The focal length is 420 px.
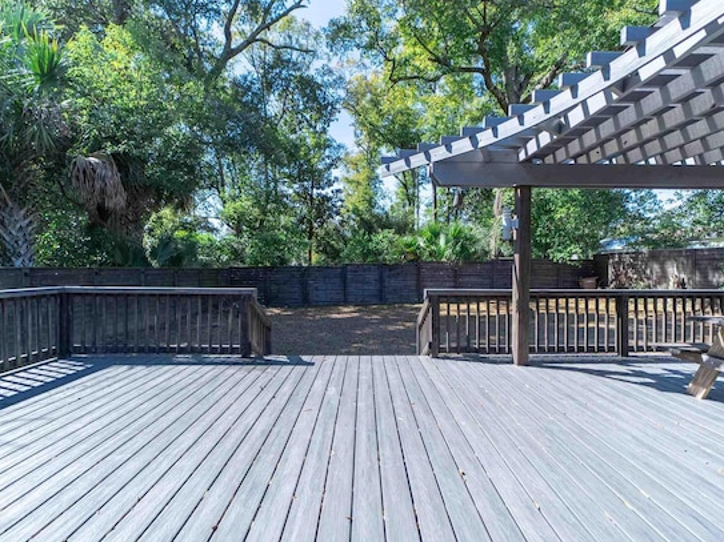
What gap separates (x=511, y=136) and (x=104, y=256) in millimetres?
8107

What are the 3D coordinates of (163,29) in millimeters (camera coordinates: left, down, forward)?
(5762, -7017, 12583)

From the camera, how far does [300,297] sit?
43.7 ft

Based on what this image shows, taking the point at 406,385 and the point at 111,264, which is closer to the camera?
the point at 406,385

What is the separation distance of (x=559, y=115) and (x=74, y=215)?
29.4 feet

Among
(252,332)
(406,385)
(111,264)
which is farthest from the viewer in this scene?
(111,264)

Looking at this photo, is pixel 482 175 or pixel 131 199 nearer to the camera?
pixel 482 175

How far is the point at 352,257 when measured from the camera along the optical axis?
14783 millimetres

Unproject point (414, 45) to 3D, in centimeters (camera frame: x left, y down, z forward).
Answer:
(-176, -755, 1417)

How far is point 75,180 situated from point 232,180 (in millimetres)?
10173

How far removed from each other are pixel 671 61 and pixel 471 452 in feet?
8.27

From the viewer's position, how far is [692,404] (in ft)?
10.9

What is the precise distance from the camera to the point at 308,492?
2068mm

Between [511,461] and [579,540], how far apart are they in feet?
2.26

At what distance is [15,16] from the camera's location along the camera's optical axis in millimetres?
6527

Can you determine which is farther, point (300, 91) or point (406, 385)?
point (300, 91)

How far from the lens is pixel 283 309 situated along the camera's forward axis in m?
12.9

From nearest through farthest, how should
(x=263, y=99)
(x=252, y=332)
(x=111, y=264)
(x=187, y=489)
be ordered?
(x=187, y=489), (x=252, y=332), (x=111, y=264), (x=263, y=99)

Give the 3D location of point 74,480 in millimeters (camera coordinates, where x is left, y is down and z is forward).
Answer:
(1476, 1076, 2223)

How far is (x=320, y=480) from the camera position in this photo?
2.18m

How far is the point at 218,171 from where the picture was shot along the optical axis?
40.9 ft

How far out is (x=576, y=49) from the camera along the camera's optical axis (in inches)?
454

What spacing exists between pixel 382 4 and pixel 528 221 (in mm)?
12829
